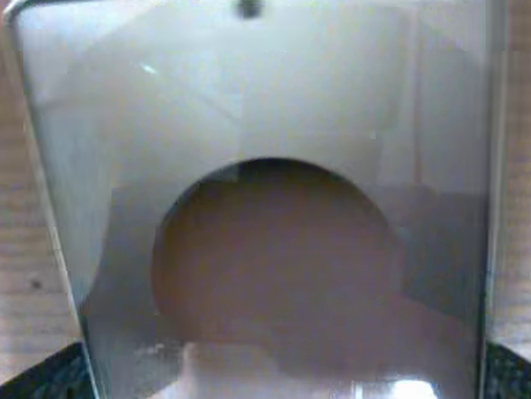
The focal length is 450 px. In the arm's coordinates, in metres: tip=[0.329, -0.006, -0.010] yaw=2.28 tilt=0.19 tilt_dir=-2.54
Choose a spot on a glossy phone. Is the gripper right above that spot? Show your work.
Glossy phone: at (275, 198)
Where the gripper would land: (286, 368)
Offset right in the image ≈ -0.002 m
Offset up in the image ≈ 0.039 m
Image right, in the arm's axes = (cos(yaw), sin(yaw)) = (cos(2.28), sin(2.28)) = (-0.651, 0.759)
Image up, in the arm's axes = (-sin(yaw), cos(yaw)) = (-0.759, -0.651)
Move = offset right · image right + offset up · image up = -0.002 · (-0.651, 0.759) + 0.039 · (-0.759, -0.651) = (-0.028, -0.027) m
Goal = tip + move = (0.329, -0.006) + (-0.028, -0.027) = (0.301, -0.033) m
Distance to move = √((-0.028)² + (-0.027)²) = 0.039 m
Lined up (within 0.02 m)? 0.039 ≥ 0.02, so no
